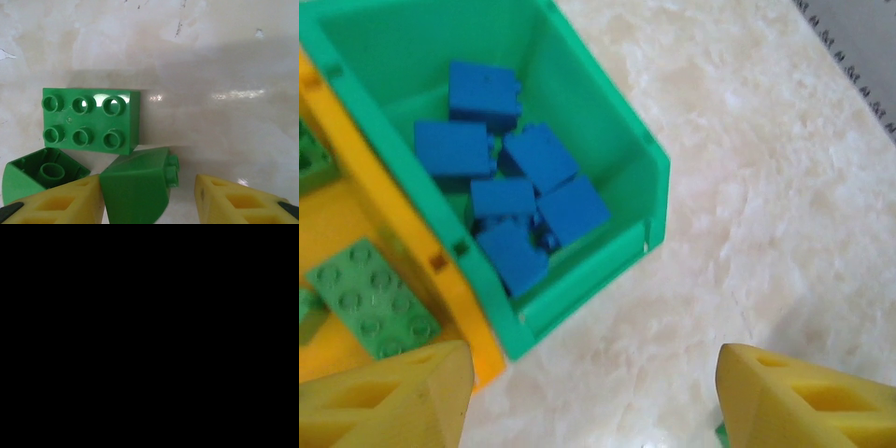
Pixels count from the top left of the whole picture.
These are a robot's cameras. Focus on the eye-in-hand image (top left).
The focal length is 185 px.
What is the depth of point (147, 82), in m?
0.103
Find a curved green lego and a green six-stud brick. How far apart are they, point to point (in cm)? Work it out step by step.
Curved green lego: pixel (135, 186), depth ≈ 7.7 cm
Green six-stud brick: pixel (89, 121), depth ≈ 9.1 cm
Gap in the image plane ≈ 3.6 cm
Depth gap = 9.1 - 7.7 = 1.4 cm
Distance = √(gap in the image plane² + depth gap²) = √(3.6² + 1.4²) = 3.9 cm
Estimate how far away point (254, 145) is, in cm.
9.7
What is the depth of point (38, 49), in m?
0.114
